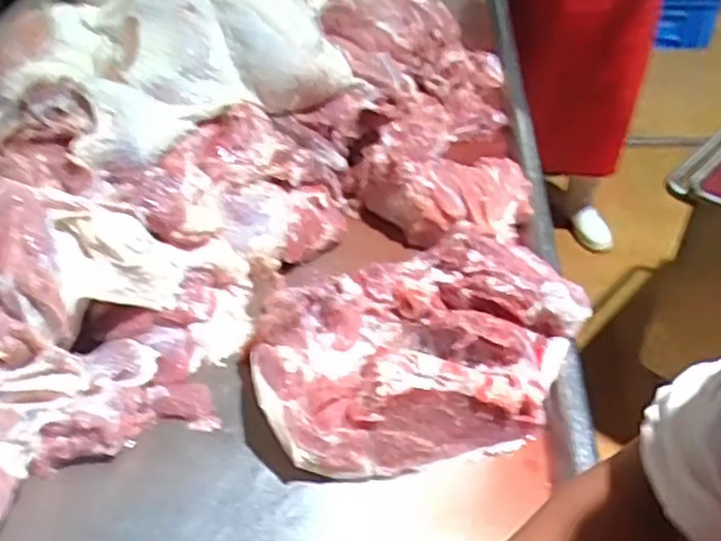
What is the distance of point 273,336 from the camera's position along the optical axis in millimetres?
771

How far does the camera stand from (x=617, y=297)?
218.6cm

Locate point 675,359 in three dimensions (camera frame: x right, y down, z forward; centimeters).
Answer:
(67.8, 19.2, 155.6)

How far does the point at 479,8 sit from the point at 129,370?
130.8 centimetres

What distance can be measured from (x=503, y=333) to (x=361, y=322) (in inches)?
5.77

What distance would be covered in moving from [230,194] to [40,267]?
0.29 metres

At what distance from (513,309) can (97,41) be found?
2.266ft

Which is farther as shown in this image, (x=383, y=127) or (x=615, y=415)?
(x=615, y=415)

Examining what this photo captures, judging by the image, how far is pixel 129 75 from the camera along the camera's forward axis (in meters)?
0.98

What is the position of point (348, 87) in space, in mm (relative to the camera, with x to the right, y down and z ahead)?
(-18, -273, 1077)

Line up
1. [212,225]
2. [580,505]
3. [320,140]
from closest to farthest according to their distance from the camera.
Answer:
[580,505] → [212,225] → [320,140]

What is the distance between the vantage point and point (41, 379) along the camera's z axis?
0.74m

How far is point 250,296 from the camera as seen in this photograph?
92.4 cm

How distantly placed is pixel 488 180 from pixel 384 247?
18.5cm

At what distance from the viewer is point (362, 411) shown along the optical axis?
2.251 feet

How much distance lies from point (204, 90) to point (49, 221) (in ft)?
1.05

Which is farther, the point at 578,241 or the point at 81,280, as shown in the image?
the point at 578,241

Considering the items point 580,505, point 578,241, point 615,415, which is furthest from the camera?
point 578,241

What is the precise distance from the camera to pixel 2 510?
0.64 meters

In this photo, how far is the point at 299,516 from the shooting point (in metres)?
0.68

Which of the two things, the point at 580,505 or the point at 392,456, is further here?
the point at 392,456

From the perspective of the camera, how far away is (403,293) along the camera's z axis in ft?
2.52

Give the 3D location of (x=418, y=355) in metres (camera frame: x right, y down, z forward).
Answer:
(0.058, 0.085, 0.710)
